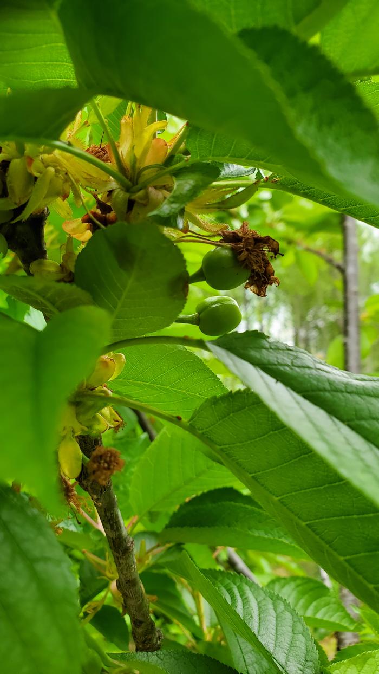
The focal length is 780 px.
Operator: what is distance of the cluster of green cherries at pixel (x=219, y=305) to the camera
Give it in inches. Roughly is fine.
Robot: 7
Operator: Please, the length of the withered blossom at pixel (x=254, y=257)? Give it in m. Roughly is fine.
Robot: 0.02
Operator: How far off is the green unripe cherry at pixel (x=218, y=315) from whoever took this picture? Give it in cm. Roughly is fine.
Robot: 18
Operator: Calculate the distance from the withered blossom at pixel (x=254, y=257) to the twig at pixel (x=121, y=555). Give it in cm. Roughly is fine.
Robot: 8
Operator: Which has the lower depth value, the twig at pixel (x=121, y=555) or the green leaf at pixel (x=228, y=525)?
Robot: twig
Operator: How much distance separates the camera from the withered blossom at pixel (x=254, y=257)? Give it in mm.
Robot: 183
